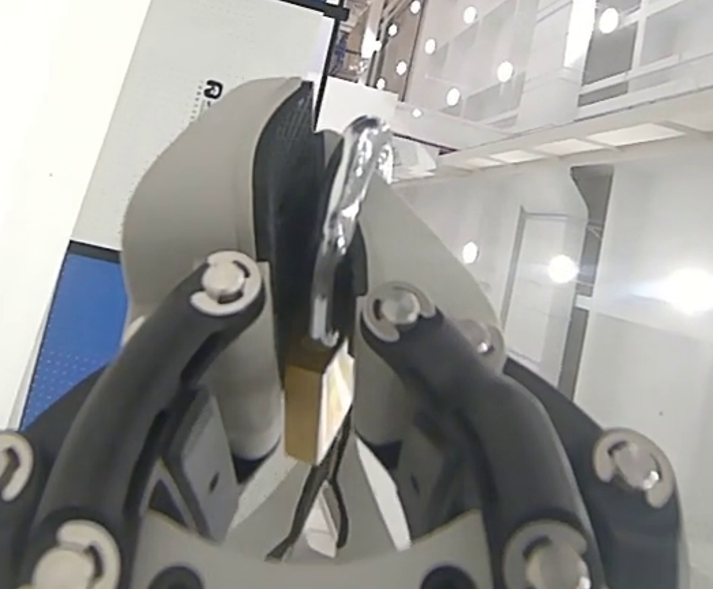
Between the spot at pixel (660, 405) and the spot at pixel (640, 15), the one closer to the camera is the spot at pixel (640, 15).
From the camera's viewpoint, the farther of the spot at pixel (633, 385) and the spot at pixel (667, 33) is the spot at pixel (633, 385).
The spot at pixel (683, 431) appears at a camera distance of 8.43 m.
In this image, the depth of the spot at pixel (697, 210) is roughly 8.18 m.
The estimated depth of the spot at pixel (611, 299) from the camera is 9.04 m.
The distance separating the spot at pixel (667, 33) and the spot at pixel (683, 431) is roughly 4.76 m.
